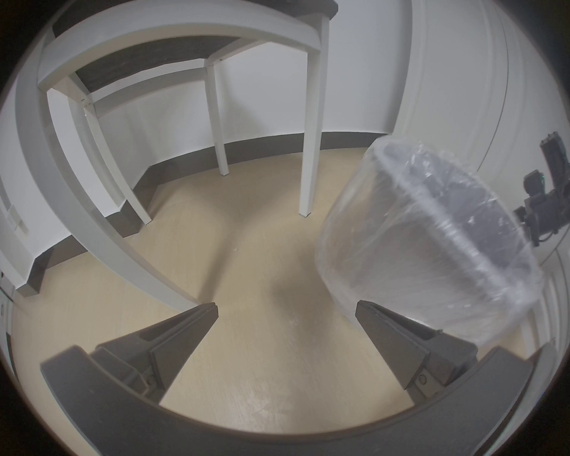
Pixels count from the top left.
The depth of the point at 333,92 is 53.0 centimeters.
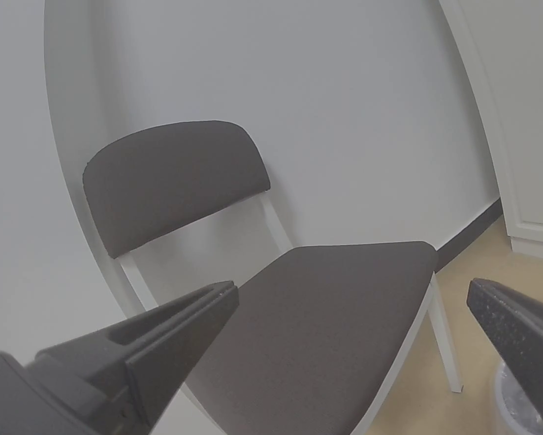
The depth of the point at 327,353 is 28.4 centimeters.
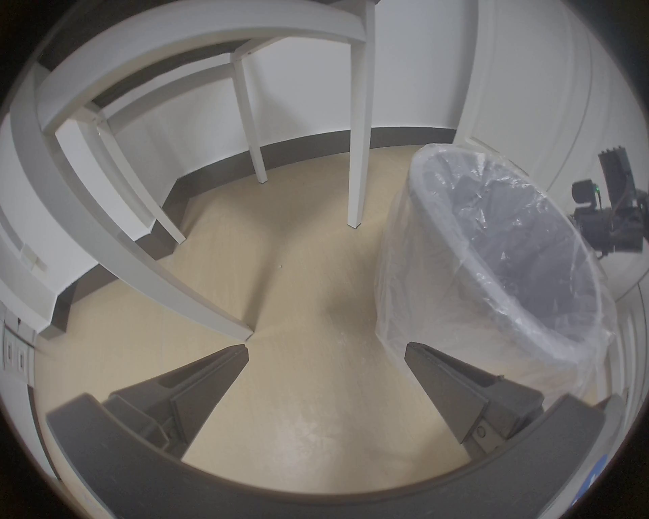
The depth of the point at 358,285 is 32.9 centimeters.
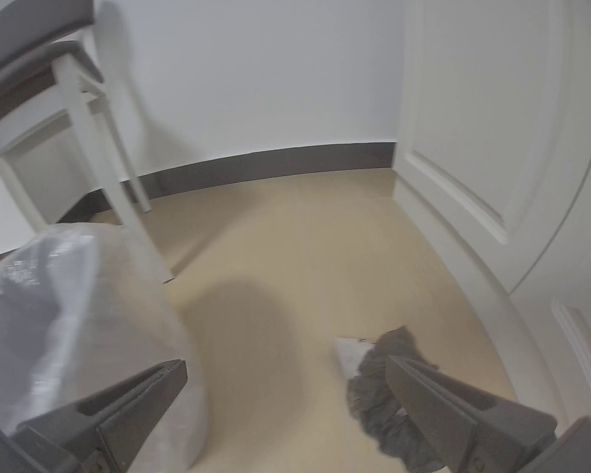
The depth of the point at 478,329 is 27.5 centimeters.
